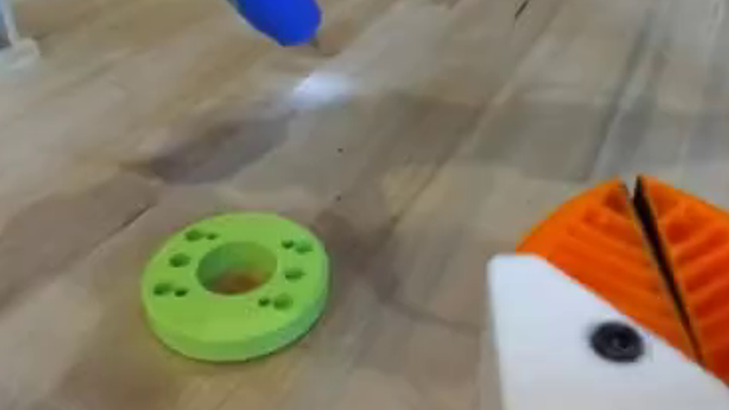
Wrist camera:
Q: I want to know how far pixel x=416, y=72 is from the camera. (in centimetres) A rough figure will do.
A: 57 centimetres
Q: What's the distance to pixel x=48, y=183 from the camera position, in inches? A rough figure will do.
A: 18 inches
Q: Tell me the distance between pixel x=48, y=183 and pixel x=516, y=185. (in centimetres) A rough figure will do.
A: 29 centimetres
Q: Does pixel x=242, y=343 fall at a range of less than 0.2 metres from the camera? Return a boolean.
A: false
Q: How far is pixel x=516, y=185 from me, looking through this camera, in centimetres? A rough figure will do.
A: 46 centimetres
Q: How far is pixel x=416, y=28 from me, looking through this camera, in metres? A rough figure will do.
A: 0.63 metres
